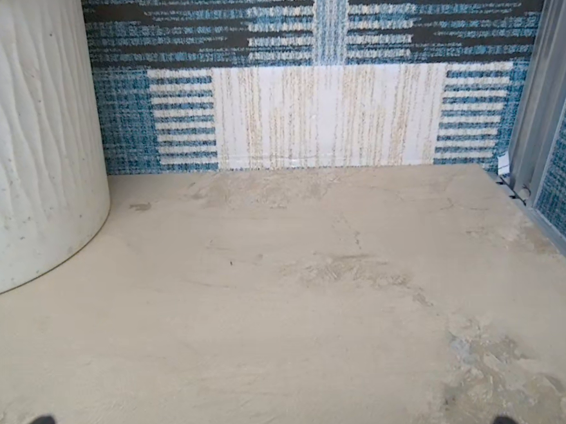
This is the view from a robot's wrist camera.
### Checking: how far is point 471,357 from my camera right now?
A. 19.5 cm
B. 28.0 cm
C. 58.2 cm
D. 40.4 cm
B

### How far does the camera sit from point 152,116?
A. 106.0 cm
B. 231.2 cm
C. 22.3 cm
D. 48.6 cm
D

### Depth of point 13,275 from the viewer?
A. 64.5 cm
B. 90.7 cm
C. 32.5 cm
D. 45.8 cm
C

